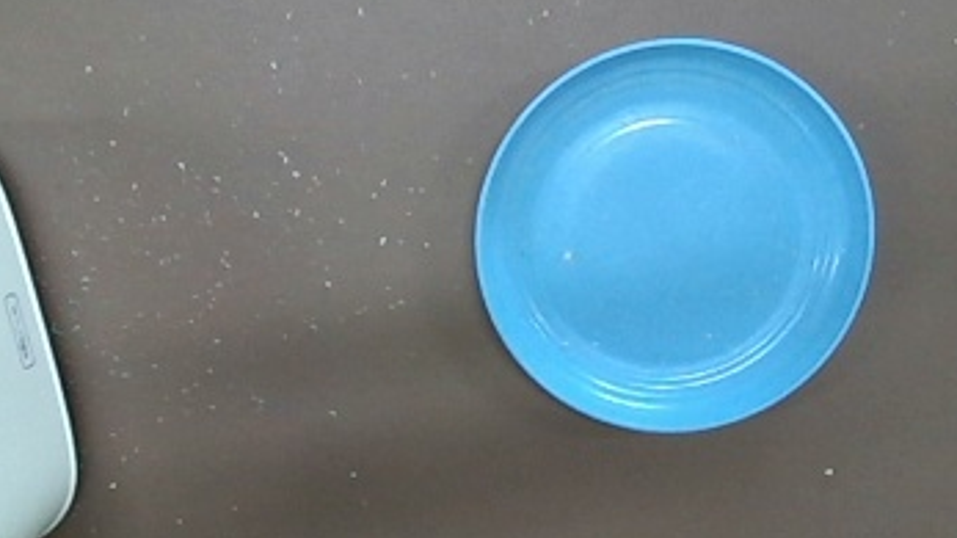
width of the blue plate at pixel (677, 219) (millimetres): 197
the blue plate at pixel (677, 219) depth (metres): 0.546
